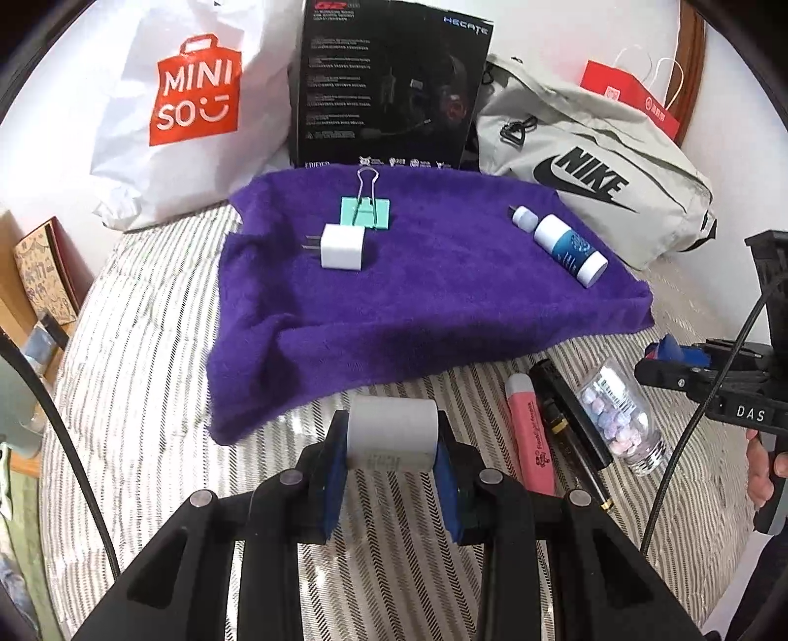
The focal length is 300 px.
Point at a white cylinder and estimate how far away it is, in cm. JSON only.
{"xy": [392, 435], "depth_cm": 9.6}
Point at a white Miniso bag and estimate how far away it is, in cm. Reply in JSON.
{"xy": [195, 119], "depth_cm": 16.2}
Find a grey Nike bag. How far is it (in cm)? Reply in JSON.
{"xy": [542, 130], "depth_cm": 27.7}
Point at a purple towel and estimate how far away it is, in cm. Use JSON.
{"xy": [449, 288], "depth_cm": 21.2}
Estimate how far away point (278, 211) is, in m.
0.217
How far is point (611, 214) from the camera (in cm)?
27.7
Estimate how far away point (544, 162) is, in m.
0.290
